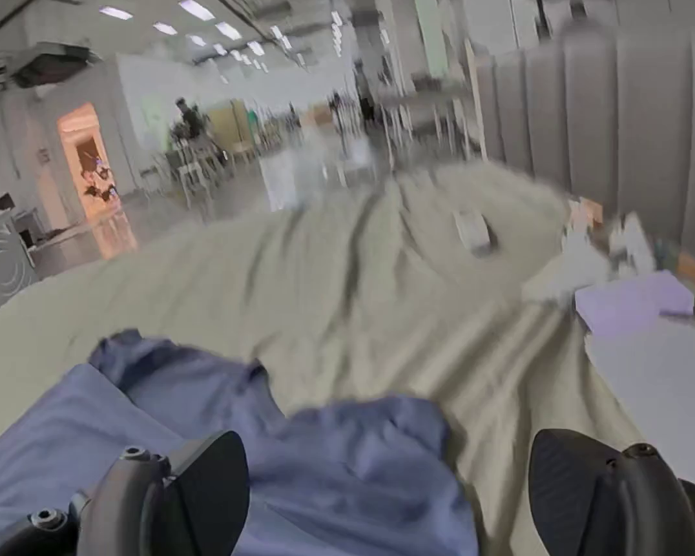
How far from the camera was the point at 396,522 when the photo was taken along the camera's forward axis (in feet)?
0.779

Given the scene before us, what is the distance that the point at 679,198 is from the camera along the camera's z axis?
39.3 cm

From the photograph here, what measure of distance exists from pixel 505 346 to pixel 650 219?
38.3 centimetres

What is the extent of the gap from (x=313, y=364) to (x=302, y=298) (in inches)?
6.88

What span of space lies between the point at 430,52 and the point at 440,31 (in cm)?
54.5

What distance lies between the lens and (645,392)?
0.265 m

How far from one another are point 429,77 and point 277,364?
3.735m

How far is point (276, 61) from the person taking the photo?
22.288 ft

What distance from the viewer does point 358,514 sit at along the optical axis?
240 mm

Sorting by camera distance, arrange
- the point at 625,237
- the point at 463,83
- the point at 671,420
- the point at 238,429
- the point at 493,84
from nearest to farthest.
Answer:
the point at 671,420, the point at 238,429, the point at 625,237, the point at 493,84, the point at 463,83

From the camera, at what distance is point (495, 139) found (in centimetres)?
100.6

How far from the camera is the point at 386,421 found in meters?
0.331

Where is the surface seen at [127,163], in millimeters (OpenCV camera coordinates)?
(-4487, -2252, 6376)

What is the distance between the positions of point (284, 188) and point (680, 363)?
402.0cm

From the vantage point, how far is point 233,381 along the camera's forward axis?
43.9 centimetres

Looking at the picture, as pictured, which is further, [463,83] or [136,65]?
[136,65]

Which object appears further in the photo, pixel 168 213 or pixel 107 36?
pixel 107 36

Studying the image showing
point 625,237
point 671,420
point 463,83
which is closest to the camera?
point 671,420

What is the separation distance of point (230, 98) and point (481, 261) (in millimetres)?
7842

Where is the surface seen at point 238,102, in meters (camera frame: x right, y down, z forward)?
(-2.382, -3.667, 6.992)

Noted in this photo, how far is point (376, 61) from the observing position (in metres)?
6.827

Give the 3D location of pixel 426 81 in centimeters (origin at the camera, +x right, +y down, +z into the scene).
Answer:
(77.1, -201.7, 334.5)

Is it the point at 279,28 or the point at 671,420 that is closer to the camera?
the point at 671,420
